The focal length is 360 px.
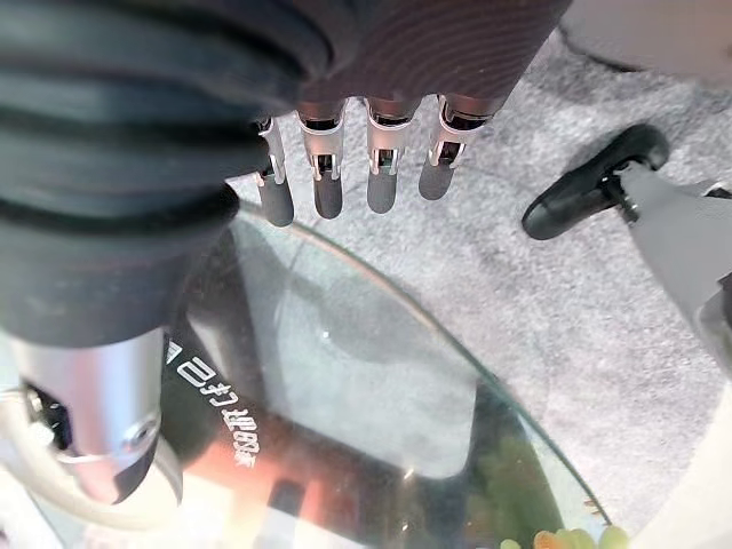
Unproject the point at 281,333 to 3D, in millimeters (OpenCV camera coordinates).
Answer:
(-49, 29, 261)

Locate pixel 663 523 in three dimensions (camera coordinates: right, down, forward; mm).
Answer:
(825, 601, 944)

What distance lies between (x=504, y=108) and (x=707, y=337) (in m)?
0.373

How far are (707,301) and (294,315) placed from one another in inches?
11.61

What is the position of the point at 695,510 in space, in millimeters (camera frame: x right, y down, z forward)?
(866, 541, 894)

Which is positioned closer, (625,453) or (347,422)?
(347,422)

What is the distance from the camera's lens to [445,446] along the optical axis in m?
0.309

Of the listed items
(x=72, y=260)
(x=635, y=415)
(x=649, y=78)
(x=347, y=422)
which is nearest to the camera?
(x=72, y=260)

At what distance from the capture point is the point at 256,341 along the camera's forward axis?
262mm

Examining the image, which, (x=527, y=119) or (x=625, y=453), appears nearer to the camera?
(x=527, y=119)

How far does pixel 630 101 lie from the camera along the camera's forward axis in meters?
0.476

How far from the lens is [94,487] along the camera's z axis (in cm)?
6.8

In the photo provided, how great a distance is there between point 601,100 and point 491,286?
301 mm

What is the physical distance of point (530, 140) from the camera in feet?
1.667

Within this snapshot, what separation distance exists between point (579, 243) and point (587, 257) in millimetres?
32

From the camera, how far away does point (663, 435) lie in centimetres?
77.0

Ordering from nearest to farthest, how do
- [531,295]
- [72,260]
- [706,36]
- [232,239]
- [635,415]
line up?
[72,260] < [706,36] < [232,239] < [531,295] < [635,415]

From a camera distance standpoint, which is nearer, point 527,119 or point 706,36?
point 706,36

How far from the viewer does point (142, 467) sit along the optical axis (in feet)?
0.245

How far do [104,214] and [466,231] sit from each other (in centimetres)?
59.6

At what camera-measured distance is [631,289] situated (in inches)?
23.78

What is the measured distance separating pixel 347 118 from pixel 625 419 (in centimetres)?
81.0

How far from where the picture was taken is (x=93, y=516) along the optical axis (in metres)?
0.360
